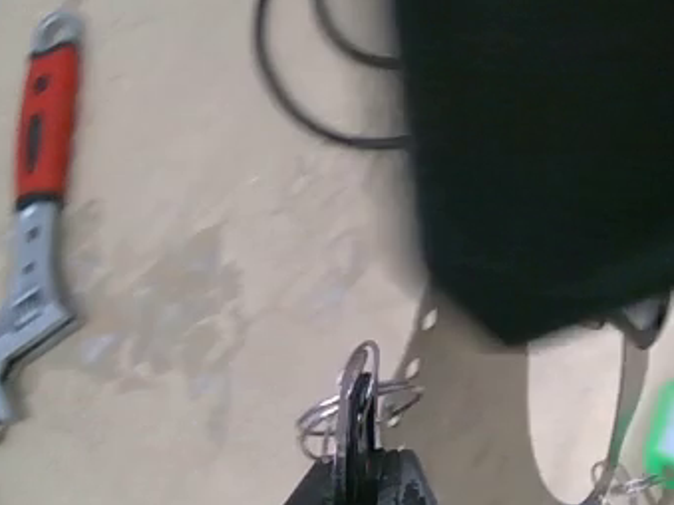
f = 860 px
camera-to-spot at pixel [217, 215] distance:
45.7 cm
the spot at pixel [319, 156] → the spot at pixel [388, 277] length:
8.1 cm
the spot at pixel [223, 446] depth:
40.4 cm
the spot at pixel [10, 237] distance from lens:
51.4 cm
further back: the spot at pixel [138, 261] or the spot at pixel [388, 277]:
The spot at pixel [138, 261]
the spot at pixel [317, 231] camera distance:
42.8 cm
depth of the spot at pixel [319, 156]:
44.5 cm
